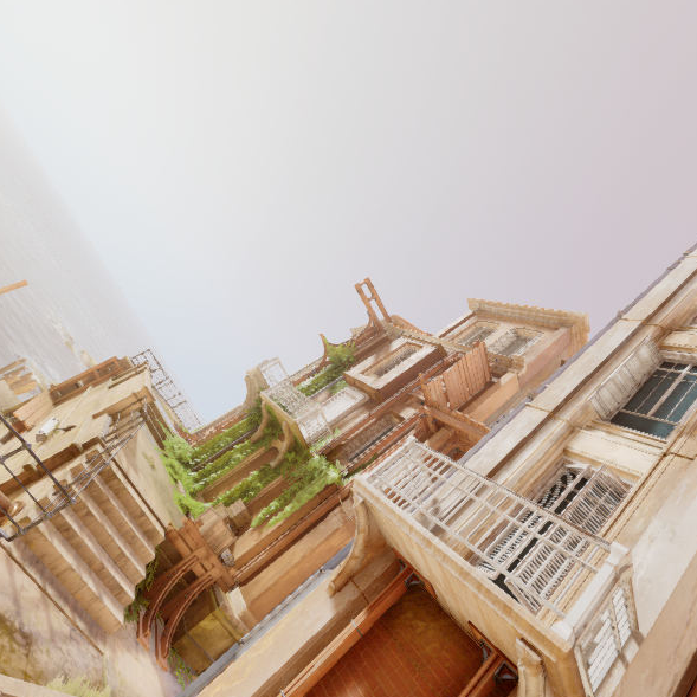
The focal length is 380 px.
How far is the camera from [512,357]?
15074 millimetres

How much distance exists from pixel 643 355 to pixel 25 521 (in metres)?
12.0

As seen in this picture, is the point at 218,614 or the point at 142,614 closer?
the point at 142,614

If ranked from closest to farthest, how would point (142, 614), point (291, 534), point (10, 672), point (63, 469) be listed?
1. point (10, 672)
2. point (63, 469)
3. point (142, 614)
4. point (291, 534)

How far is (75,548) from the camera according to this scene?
6.99m

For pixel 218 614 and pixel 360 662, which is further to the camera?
pixel 218 614

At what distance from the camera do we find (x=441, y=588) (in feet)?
15.3

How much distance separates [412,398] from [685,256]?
1025 centimetres

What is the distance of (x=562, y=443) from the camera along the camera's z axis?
22.6 ft

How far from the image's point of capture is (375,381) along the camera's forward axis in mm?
17145

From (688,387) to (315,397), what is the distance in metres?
14.3

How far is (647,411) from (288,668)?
7.50m

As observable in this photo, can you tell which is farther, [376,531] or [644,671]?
[376,531]

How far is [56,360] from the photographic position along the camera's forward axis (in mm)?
45554

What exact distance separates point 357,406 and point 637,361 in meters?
10.8

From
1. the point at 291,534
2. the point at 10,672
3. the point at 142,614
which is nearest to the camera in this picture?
the point at 10,672

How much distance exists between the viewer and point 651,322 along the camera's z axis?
8.81 meters

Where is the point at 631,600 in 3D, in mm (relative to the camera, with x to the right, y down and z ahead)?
(2900, 2583, 3835)

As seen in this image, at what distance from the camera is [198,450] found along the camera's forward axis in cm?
1694

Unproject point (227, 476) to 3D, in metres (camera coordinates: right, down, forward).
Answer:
(-4.89, 5.24, 15.58)

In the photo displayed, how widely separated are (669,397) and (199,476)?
603 inches

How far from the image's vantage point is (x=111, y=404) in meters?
11.0

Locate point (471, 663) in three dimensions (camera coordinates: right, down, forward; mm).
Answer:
(1480, 3769, 4524)
